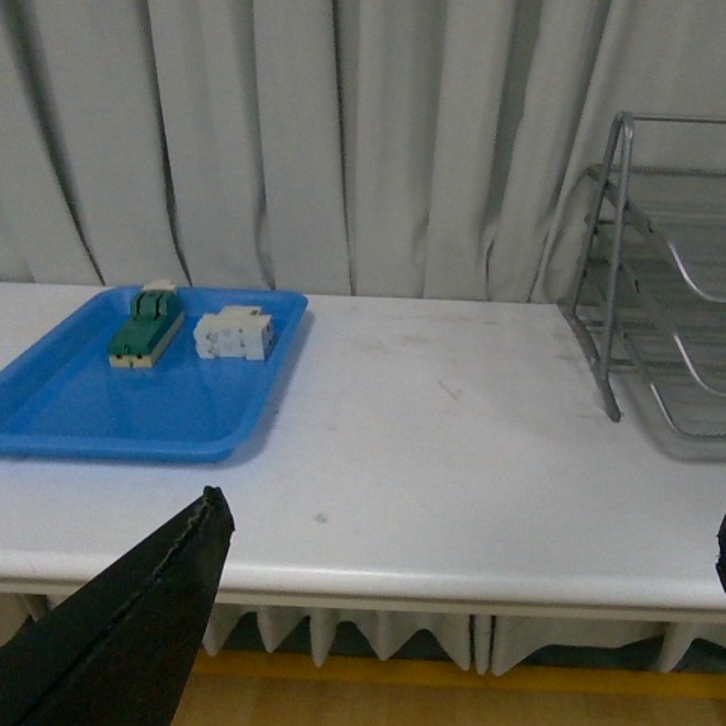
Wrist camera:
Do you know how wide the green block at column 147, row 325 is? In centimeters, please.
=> around 4.9 centimeters
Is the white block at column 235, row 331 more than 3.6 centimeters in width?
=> yes
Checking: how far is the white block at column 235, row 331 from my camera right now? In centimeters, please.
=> around 64.1 centimeters
